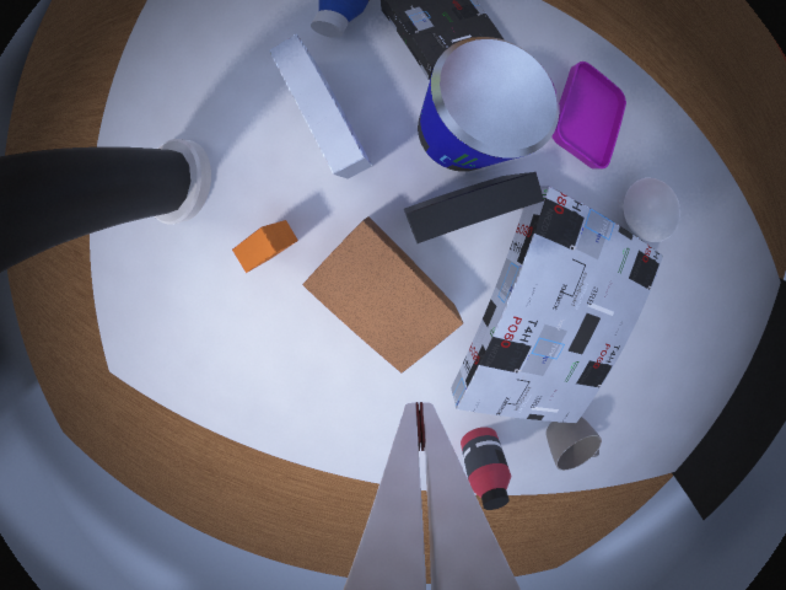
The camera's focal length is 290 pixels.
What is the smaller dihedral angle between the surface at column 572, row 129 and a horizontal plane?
0°
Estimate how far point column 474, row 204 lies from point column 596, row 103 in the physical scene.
20.8 centimetres
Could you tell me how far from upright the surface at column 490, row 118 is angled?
90°
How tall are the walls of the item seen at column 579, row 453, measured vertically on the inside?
5.3 centimetres
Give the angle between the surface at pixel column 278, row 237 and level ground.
90°
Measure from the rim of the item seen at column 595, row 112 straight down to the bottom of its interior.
1.1 centimetres
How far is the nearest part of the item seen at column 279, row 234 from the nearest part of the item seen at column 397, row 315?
3.1 centimetres
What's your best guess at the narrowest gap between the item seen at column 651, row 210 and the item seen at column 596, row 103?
3.3 centimetres
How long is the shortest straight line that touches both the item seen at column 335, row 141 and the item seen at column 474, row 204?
4.6 centimetres
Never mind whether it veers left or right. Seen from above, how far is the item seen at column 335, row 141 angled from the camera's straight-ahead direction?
29°
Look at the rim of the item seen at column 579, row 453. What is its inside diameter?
6.7 centimetres
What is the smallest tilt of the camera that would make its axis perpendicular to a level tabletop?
20°
